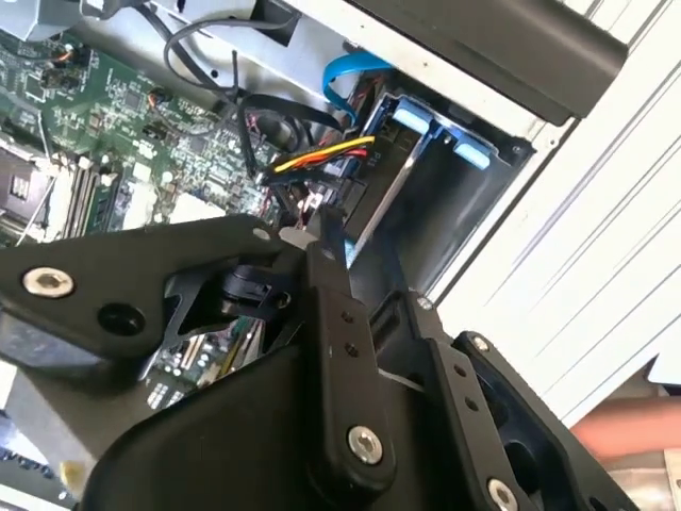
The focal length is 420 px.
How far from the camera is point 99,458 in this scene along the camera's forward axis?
0.057m

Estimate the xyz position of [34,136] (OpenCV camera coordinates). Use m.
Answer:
(-0.254, -0.098, 0.346)

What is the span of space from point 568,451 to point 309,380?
5.5 cm

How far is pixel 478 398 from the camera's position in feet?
0.274

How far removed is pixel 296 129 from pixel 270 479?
29.5 centimetres

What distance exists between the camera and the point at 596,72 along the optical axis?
16.0cm

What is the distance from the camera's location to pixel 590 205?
35.2cm

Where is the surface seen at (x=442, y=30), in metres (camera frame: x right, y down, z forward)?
(0.039, -0.085, 0.158)

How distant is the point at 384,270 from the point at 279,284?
43 mm

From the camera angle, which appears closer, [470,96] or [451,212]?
[470,96]

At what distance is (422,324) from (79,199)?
347 millimetres

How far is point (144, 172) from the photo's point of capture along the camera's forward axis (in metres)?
0.352

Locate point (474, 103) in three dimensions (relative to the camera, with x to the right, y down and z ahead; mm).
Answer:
(54, -61, 168)

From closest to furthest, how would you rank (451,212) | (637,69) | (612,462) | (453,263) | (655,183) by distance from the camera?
1. (453,263)
2. (451,212)
3. (637,69)
4. (655,183)
5. (612,462)

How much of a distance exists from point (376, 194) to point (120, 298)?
6.02 inches

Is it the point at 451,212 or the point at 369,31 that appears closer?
the point at 369,31

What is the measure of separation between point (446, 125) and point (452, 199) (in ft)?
0.237

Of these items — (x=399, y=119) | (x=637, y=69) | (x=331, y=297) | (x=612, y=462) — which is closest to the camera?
(x=331, y=297)

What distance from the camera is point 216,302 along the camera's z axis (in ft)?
0.329

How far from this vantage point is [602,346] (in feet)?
1.353

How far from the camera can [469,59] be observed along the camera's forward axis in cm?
16.1

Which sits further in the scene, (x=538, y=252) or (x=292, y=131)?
(x=538, y=252)

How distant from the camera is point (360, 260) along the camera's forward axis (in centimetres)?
21.6
